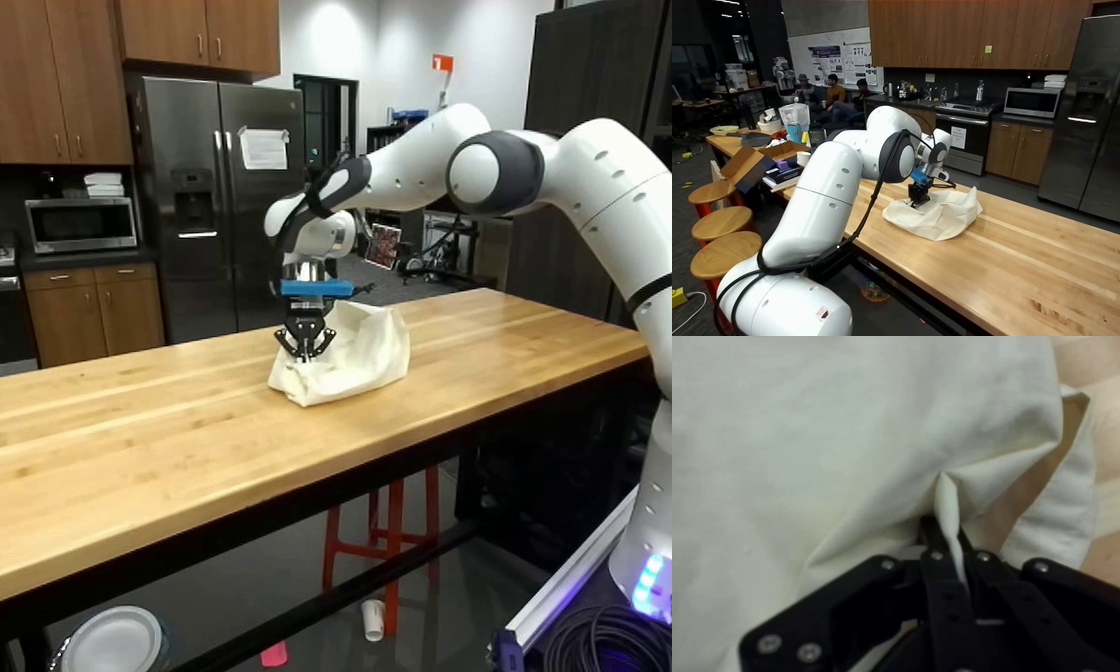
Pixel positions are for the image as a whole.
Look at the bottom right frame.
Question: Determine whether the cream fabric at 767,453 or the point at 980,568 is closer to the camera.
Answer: The point at 980,568 is the nearer one.

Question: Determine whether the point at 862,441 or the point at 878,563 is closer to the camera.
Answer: The point at 878,563 is the nearer one.

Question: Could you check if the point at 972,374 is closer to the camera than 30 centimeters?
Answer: Yes

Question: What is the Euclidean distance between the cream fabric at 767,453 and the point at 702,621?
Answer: About 9.1 centimeters.

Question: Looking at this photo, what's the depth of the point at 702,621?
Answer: 16.7 centimeters or so.

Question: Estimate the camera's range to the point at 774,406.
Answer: Depth: 18.3 centimeters.

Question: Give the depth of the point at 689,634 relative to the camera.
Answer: Its depth is about 16.6 centimeters.

